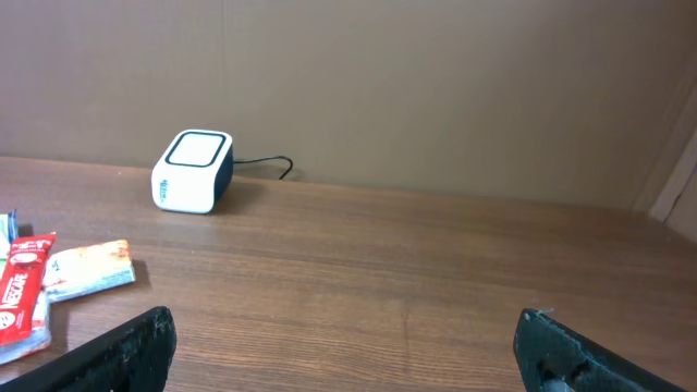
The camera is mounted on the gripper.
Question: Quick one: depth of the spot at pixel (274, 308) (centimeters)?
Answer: About 35.2 centimeters

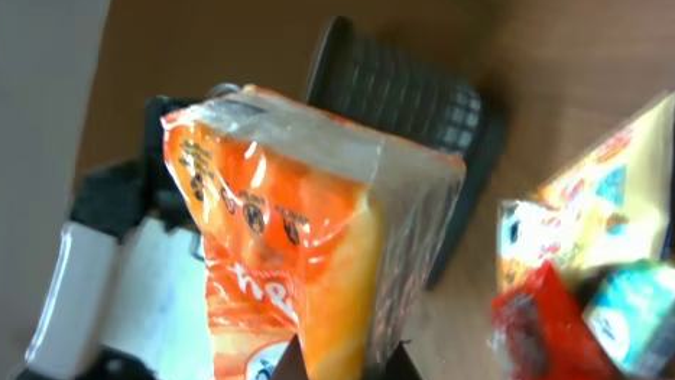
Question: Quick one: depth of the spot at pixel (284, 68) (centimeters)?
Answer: About 95.2 centimeters

